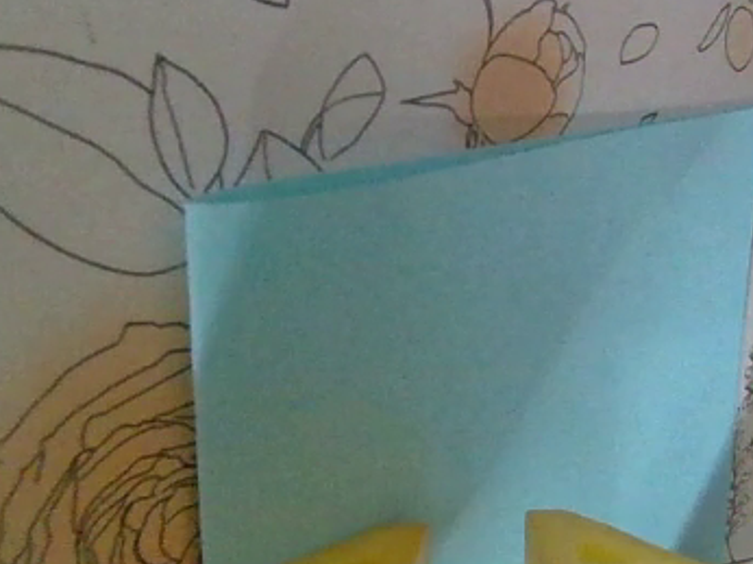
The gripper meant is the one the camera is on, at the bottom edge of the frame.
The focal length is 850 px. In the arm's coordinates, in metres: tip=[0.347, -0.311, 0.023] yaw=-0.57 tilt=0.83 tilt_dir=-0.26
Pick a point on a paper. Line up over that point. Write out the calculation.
Paper: at (477, 312)
Spot straight below the gripper: (444, 536)
Offset right in the image ≈ 0.005 m
Offset up in the image ≈ 0.026 m
Image right, in the arm's axes = (cos(yaw), sin(yaw)) = (cos(-0.57), sin(-0.57)) = (0.842, -0.540)
Image up, in the arm's axes = (-sin(yaw), cos(yaw)) = (0.540, 0.842)
Move = offset right * image right + offset up * image up = 0.005 * (0.842, -0.540) + 0.026 * (0.540, 0.842) = (0.018, 0.019) m
New position = tip + move = (0.347, -0.311) + (0.018, 0.019) = (0.365, -0.292) m
Length of the move = sqrt(0.018^2 + 0.019^2) = 0.026 m
Lined up to begin with (within 0.02 m)? 0.026 >= 0.02, so no
